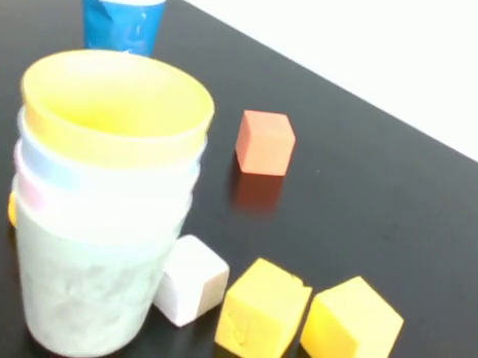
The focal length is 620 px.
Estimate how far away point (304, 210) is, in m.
0.432
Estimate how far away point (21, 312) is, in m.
0.306
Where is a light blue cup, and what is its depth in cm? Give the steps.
Pixel: (123, 3)
Opposite edges: (82, 8), (161, 18)
Span in pixels = √((161 − 82)² + (18 − 8)²) = 80 px
Actual span ≈ 5.3 cm
Distance = focal length × actual span / span in pixels = 620 × 5.3 / 80 = 41.1 cm
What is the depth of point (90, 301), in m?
0.269
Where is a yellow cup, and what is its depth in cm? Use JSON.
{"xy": [107, 108], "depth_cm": 28.6}
